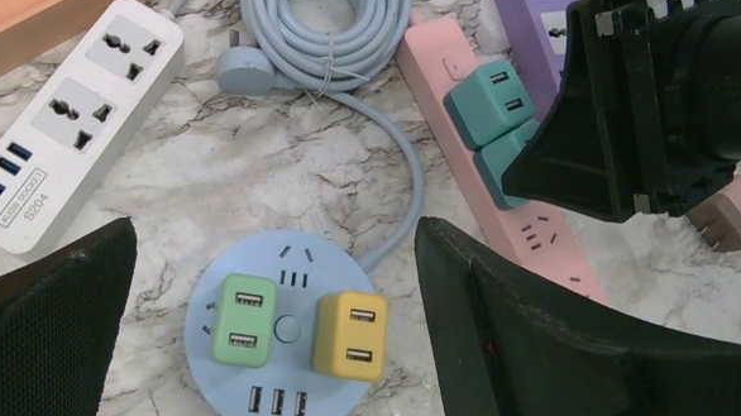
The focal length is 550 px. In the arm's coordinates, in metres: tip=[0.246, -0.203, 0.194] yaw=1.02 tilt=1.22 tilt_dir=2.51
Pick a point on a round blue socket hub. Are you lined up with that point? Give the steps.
Round blue socket hub: at (283, 401)
Going straight down, the gripper lands at: (231, 278)
Error right in the picture ~ 0.035 m
Error up in the picture ~ -0.056 m
Picture right, in the arm's axes = (cos(yaw), sin(yaw)) = (cos(1.02), sin(1.02)) = (0.523, 0.852)
Picture up, in the arm's axes = (-sin(yaw), cos(yaw)) = (-0.852, 0.523)
Move = error right * picture right + error up * picture up = 0.035 * (0.523, 0.852) + (-0.056) * (-0.852, 0.523) = (0.066, 0.001) m
Target = tip + move = (0.246, -0.203) + (0.066, 0.001) = (0.312, -0.202) m
Distance to move = sqrt(0.066**2 + 0.001**2) = 0.066 m
Lined up (within 0.02 m)? 0.066 >= 0.02, so no
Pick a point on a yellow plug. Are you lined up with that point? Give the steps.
Yellow plug: at (350, 318)
Going straight down, the gripper lands at: (231, 278)
Error right in the picture ~ 0.057 m
Error up in the picture ~ -0.017 m
Picture right, in the arm's axes = (cos(yaw), sin(yaw)) = (cos(1.02), sin(1.02)) = (0.523, 0.852)
Picture up, in the arm's axes = (-sin(yaw), cos(yaw)) = (-0.852, 0.523)
Move = error right * picture right + error up * picture up = 0.057 * (0.523, 0.852) + (-0.017) * (-0.852, 0.523) = (0.044, 0.040) m
Target = tip + move = (0.246, -0.203) + (0.044, 0.040) = (0.290, -0.163) m
Distance to move = sqrt(0.044**2 + 0.040**2) = 0.059 m
Lined up (within 0.02 m)? 0.059 >= 0.02, so no
